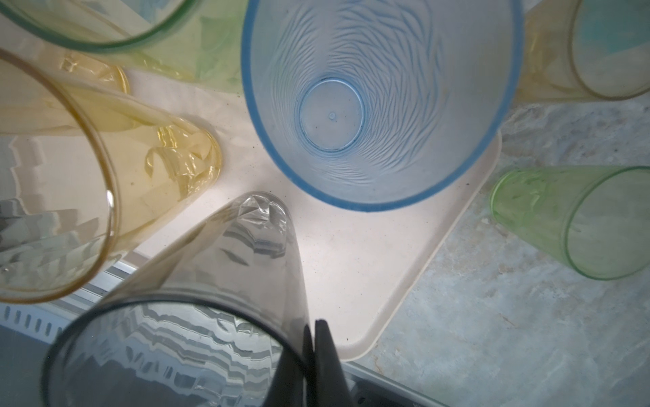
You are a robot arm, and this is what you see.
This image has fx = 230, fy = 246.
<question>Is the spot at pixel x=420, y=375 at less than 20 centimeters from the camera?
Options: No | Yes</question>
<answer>No</answer>
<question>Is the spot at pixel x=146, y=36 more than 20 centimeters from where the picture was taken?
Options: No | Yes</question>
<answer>No</answer>
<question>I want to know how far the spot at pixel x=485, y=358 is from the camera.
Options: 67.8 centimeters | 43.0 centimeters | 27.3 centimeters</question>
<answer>27.3 centimeters</answer>
